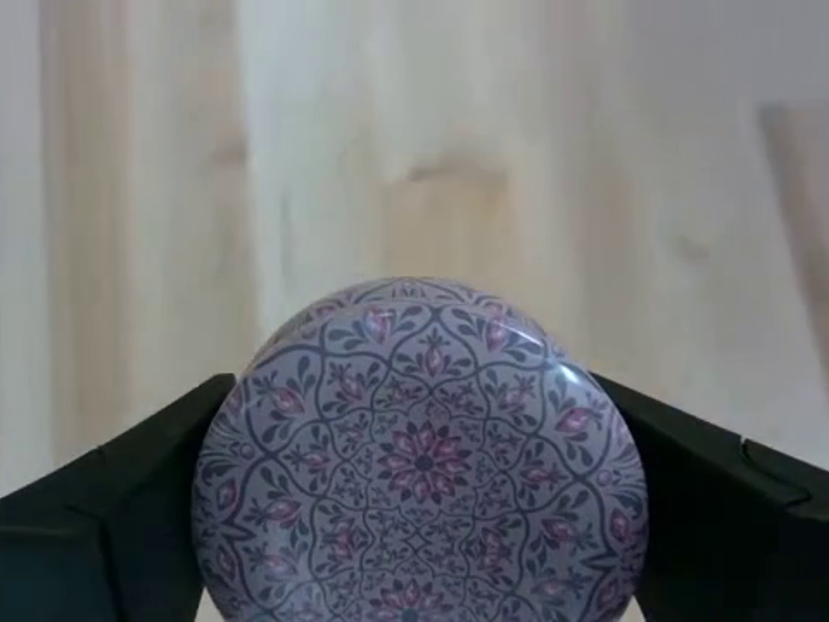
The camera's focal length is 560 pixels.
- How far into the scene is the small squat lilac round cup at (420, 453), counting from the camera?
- It's about 3.0 inches away.
